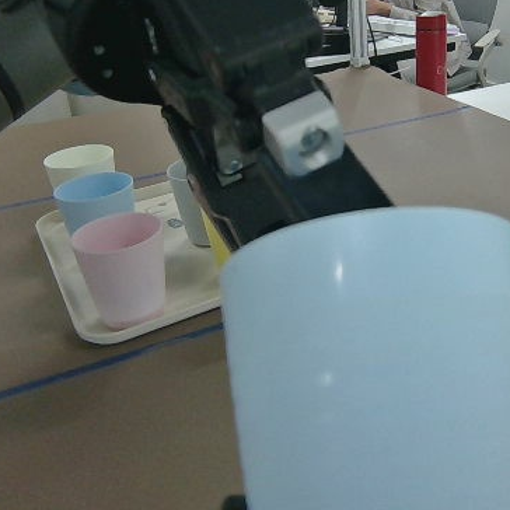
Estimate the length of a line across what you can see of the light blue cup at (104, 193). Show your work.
Physical span: about 7.4 cm
Edges: (61, 210), (132, 184)
Span in pixels = sqrt((132 - 61)^2 + (210 - 184)^2) = 76 px
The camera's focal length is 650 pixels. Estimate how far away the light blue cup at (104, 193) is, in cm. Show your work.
Depth = focal length * physical span / span in pixels = 650 * 7.4 / 76 = 63.3 cm
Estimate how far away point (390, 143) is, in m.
0.980
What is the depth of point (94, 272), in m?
0.535
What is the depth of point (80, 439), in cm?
45.1
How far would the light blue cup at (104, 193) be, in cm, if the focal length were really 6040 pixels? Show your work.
Depth = focal length * physical span / span in pixels = 6040 * 7.4 / 76 = 588.1 cm
